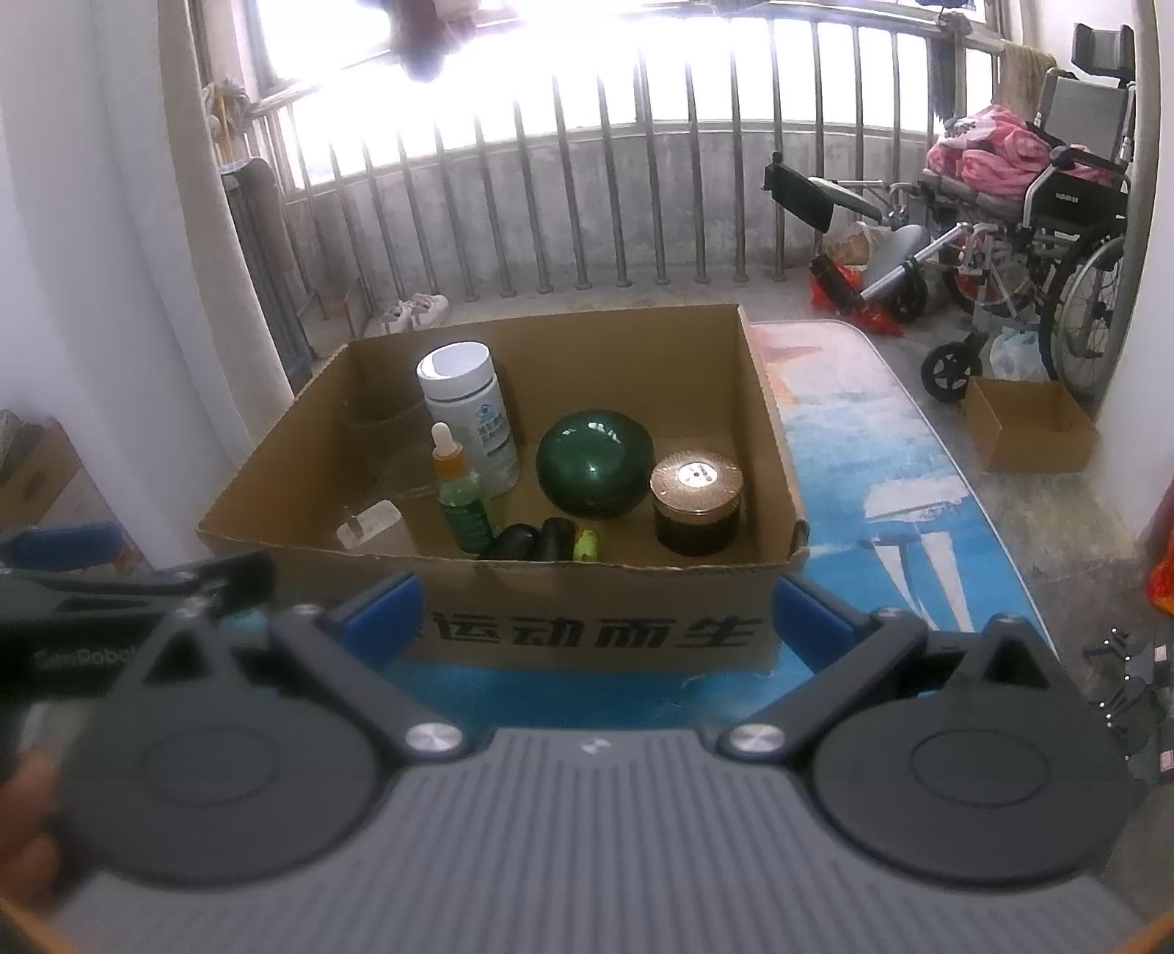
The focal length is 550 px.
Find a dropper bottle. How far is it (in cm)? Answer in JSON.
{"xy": [458, 492], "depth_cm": 33.8}
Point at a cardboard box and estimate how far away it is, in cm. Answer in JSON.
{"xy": [650, 607], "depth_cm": 22.7}
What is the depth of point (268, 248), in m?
1.34
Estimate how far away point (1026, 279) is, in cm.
99.1
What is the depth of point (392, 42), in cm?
113.5
